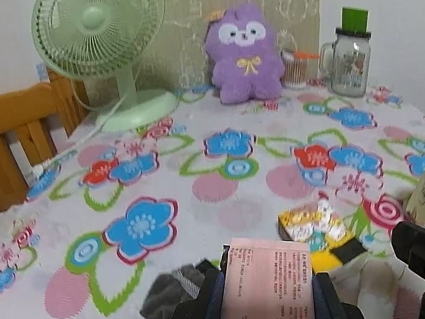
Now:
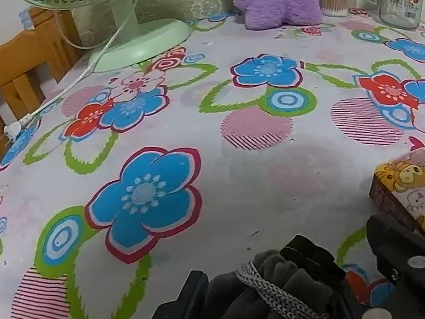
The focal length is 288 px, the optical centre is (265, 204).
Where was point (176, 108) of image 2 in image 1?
[163, 170]
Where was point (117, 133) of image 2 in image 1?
[122, 185]
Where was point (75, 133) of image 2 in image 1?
[90, 181]
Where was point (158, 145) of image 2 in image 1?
[151, 196]
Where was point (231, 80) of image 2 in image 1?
[203, 151]
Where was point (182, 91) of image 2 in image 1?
[168, 157]
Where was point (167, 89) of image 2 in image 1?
[158, 154]
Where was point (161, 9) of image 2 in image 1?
[155, 77]
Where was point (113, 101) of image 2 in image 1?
[118, 160]
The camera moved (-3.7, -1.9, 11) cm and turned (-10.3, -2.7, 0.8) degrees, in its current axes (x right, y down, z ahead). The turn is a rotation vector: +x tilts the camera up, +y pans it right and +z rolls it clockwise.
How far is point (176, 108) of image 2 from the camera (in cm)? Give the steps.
Same point in image 1: (163, 170)
Lens distortion: too large to triangulate
Depth by eye ≈ 24.1 cm
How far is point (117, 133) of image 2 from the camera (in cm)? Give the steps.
Same point in image 1: (122, 185)
Lens distortion: too large to triangulate
Depth by eye ≈ 22.5 cm
